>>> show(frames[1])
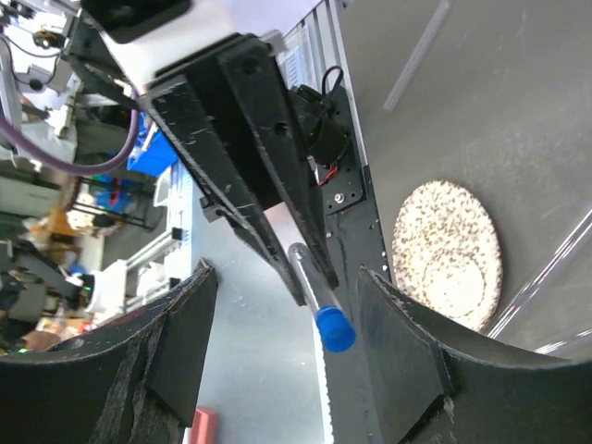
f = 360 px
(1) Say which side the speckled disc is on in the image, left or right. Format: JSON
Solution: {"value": "right"}
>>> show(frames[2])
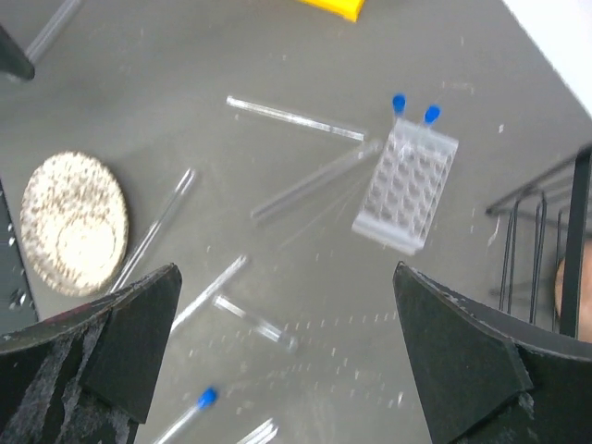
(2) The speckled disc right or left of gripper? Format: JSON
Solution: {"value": "left"}
